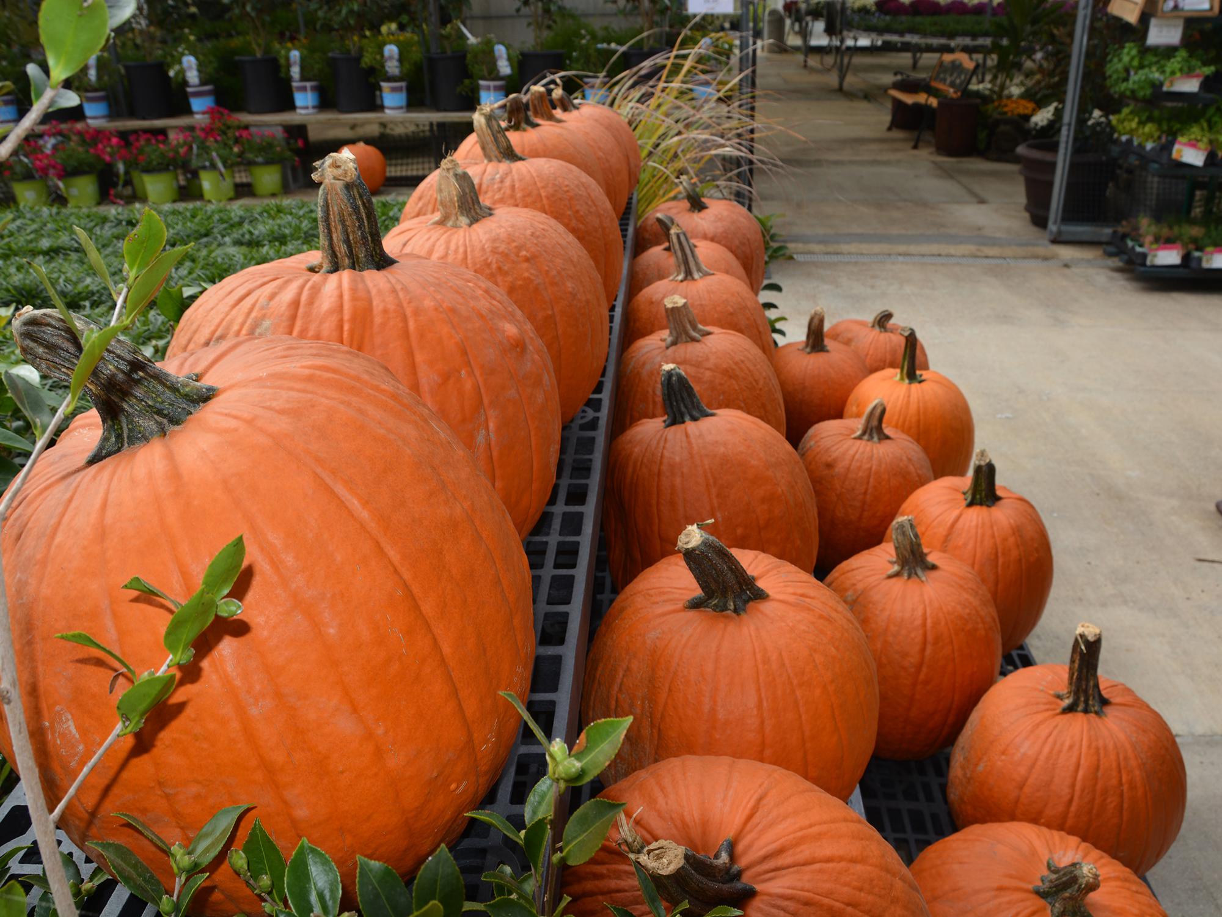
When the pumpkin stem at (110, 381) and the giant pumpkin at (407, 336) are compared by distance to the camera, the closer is the pumpkin stem.
